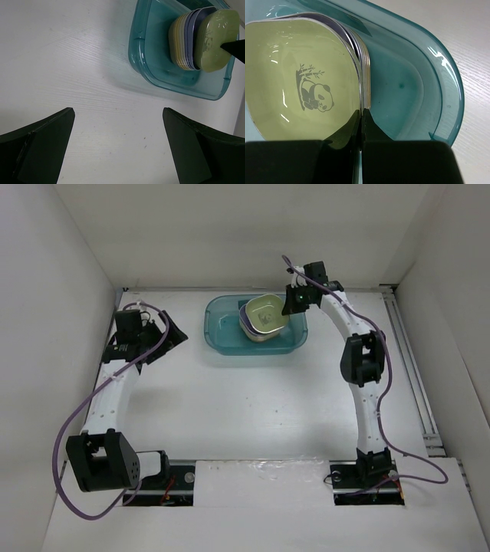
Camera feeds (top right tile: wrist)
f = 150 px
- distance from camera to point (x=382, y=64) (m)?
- It's about 0.218m away.
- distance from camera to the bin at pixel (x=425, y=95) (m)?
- It's about 0.202m away.
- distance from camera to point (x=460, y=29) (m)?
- It's about 0.182m away.
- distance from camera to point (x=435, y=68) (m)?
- It's about 0.124m away.
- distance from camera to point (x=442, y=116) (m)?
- It's about 0.125m away.
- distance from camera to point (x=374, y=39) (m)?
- It's about 0.208m away.
